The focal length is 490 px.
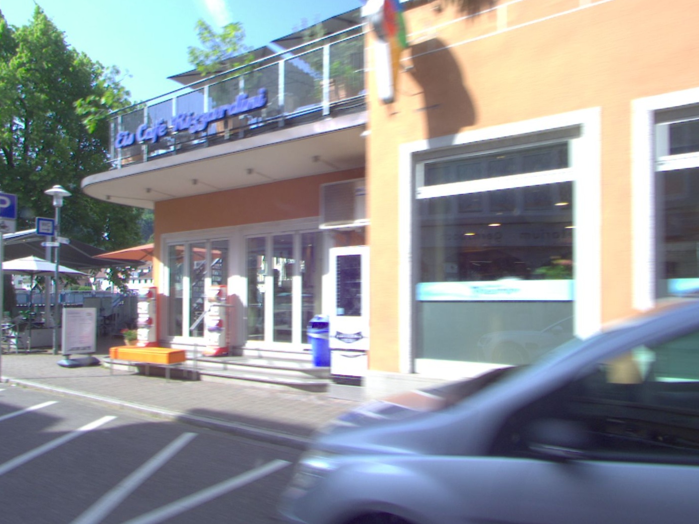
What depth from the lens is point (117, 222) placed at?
2208 cm

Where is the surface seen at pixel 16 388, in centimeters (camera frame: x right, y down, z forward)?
(-528, 192, 753)

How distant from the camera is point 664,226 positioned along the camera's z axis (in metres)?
4.65

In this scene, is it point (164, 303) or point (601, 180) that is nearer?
point (601, 180)

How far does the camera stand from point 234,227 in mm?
9295

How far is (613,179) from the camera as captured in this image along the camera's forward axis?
15.8ft

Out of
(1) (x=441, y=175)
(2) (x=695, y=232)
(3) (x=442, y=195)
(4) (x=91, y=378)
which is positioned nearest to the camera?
(3) (x=442, y=195)

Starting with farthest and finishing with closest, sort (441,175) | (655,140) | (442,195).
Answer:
(441,175) > (442,195) > (655,140)

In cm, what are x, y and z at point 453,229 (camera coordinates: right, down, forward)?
(154, -46, 742)

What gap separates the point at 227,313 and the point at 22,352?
23.8 feet

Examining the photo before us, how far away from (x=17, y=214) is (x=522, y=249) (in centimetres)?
1026

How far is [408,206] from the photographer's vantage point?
5.87m

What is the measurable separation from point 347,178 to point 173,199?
4.28 m

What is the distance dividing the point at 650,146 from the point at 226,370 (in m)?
6.59

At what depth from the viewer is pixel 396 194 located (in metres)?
5.96

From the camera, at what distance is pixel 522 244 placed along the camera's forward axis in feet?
37.9

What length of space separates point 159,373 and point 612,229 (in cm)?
747

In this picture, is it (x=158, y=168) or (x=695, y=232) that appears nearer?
(x=158, y=168)

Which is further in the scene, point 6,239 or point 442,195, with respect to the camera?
point 6,239

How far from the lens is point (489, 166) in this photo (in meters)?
7.30

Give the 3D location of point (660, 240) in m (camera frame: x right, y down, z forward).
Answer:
(2.86, -0.18, 4.67)

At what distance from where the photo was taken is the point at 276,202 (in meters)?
8.75

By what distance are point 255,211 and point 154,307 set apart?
3.09 metres
